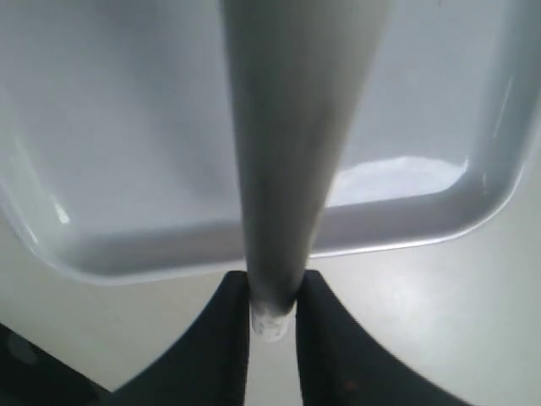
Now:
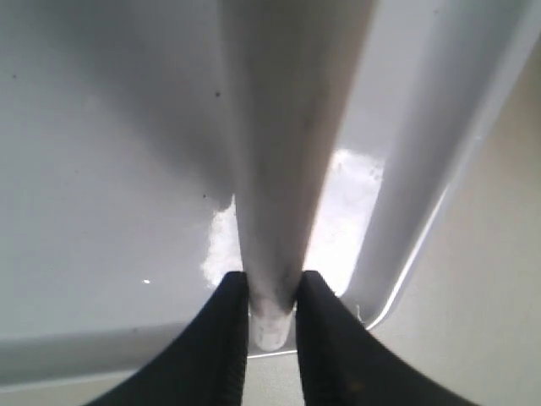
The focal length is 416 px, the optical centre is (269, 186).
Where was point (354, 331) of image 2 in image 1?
on the gripper
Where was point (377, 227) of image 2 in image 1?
[504, 77]
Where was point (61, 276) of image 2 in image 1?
[208, 142]
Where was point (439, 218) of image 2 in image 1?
out of view
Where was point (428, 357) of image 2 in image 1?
out of view
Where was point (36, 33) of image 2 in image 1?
out of view
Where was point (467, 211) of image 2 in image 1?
out of view
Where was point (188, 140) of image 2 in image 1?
out of view
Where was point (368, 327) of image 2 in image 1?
[498, 210]
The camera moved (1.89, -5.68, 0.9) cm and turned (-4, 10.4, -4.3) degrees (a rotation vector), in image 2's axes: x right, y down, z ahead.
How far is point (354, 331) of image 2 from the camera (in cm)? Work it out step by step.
In image 1: it moves with the camera, so can't triangulate
Estimated depth: about 8.4 cm
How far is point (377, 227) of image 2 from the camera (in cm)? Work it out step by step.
In image 1: (504, 77)
Lens distortion: small
Corrected for the turn = (504, 77) rotated by (4, -10.4, 4.3) degrees = (424, 70)
Disparity in y = 70 - 227 = -157 px
Pixels from centre = 70 - 186 = -116 px
Depth = (focal length * move down - pixels from centre * move ahead) / disparity = (416 * (-5.68) - (-116) * 0.9) / (-157) = (-2362.88 - (-104.4)) / (-157) = -2258.48 / (-157) = 14.4 cm
